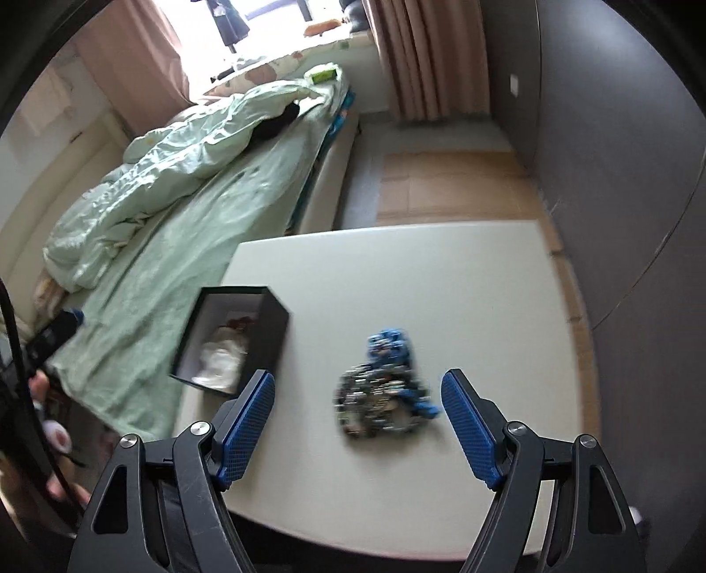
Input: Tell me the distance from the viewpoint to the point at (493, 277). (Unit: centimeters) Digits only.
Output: 26
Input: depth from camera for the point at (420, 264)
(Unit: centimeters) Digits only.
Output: 29
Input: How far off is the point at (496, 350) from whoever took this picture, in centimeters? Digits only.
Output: 22
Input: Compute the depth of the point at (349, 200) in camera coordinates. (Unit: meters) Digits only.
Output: 1.09
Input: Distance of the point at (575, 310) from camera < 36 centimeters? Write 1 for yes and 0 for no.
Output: 0
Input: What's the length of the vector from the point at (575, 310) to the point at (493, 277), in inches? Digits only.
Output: 24
